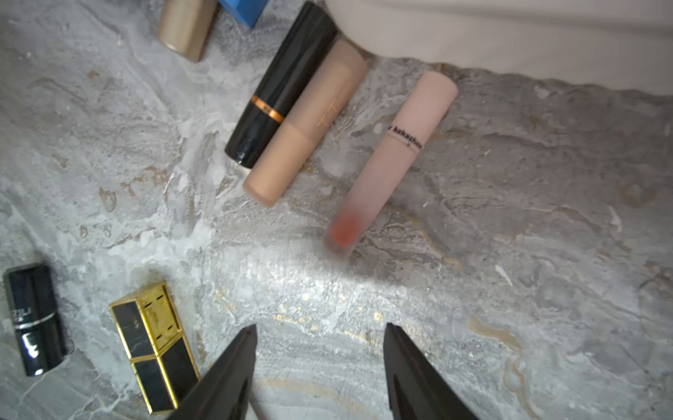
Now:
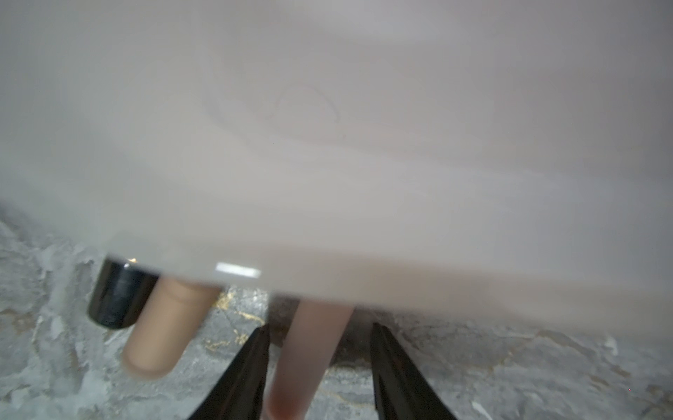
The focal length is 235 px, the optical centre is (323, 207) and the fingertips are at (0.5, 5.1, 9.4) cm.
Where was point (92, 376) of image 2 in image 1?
[202, 223]
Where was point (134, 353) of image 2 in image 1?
[254, 182]
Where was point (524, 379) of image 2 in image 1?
[541, 247]
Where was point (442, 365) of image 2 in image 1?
[474, 231]
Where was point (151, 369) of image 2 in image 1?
[265, 197]
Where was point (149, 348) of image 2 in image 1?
[264, 181]
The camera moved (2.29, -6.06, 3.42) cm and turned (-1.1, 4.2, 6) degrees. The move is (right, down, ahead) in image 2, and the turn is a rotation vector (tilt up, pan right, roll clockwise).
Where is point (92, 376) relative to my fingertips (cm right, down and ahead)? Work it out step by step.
In image 1: (202, 223)
Lens distortion: small
Without the rotation = (202, 223) rotated by (1.1, -4.2, -6) degrees = (182, 233)
Shift in y = 233 − 376 = -143 px
Pixels from centre = 233 − 207 = 26 px
Depth = (focal length × move down − pixels from centre × move ahead) / shift = (235 × (-6.06) − 26 × 3.42) / (-143) = (-1424.1 − 88.92) / (-143) = -1513.02 / (-143) = 10.6 cm
Right of the camera ≈ -10.4 cm
Down from the camera ≈ 7.2 cm
Offset = (right, down, depth) − fingertips = (-10.4, 7.2, 10.6) − (0.5, 5.1, 9.4) = (-10.9, 2.1, 1.2) cm
Is that point where the fingertips would close? no
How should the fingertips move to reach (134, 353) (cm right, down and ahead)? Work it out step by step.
In image 1: (254, 182)
Lens distortion: small
Without the rotation = (254, 182) rotated by (1.1, -4.2, -6) degrees = (232, 185)
Shift in y = 185 − 353 = -168 px
Pixels from centre = 185 − 207 = -22 px
Depth = (focal length × move down − pixels from centre × move ahead) / shift = (235 × (-6.06) − (-22) × 3.42) / (-168) = (-1424.1 − (-75.24)) / (-168) = -1348.86 / (-168) = 8.0 cm
Right of the camera ≈ -6.4 cm
Down from the camera ≈ 4.7 cm
Offset = (right, down, depth) − fingertips = (-6.4, 4.7, 8.0) − (0.5, 5.1, 9.4) = (-6.9, -0.4, -1.4) cm
Is that point where the fingertips would close? no
